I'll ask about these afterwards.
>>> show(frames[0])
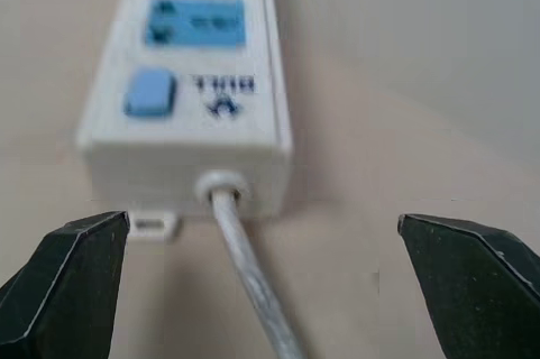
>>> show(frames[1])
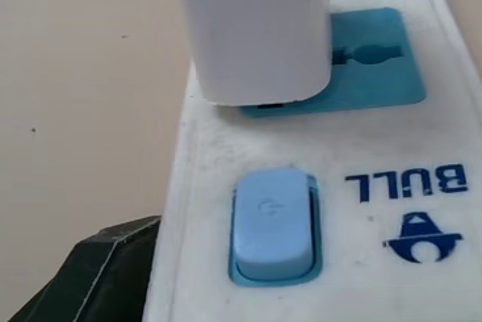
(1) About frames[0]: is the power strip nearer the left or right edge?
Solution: Left
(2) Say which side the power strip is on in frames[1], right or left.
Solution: Right
